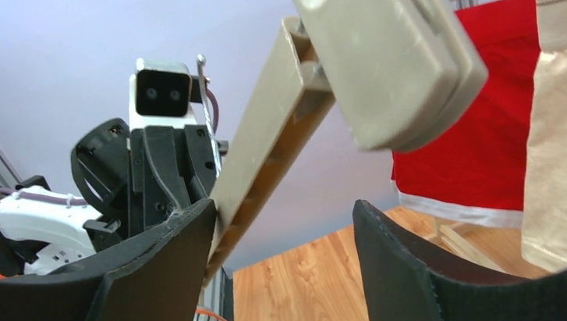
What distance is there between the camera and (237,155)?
0.128m

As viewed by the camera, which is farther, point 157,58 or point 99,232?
point 157,58

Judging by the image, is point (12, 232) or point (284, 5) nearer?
point (12, 232)

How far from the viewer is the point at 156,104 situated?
0.279 m

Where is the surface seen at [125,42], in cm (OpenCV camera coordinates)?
(-30.3, -22.6, 65.4)

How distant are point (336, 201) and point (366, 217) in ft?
2.357

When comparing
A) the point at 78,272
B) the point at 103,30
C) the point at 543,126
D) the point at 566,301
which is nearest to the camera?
the point at 566,301

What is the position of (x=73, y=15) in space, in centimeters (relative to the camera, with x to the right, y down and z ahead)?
(-38.5, -26.7, 63.0)

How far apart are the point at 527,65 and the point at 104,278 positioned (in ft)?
1.166

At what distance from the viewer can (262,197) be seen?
0.419 feet

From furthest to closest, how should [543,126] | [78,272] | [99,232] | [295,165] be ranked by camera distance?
[295,165]
[99,232]
[543,126]
[78,272]

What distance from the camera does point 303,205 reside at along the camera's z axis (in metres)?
0.819

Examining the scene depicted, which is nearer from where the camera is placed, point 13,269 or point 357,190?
point 13,269

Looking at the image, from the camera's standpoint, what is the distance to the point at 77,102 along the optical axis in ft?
2.223

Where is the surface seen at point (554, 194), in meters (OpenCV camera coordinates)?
(0.196, 0.025, 0.233)

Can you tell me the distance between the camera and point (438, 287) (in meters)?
0.060

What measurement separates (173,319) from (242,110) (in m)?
0.643

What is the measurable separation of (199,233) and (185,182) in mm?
125

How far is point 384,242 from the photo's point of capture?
97 millimetres

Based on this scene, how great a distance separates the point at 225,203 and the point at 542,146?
224mm

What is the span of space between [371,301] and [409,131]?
0.238 ft

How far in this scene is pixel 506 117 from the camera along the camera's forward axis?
0.318 meters

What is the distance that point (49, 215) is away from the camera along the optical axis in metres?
0.407
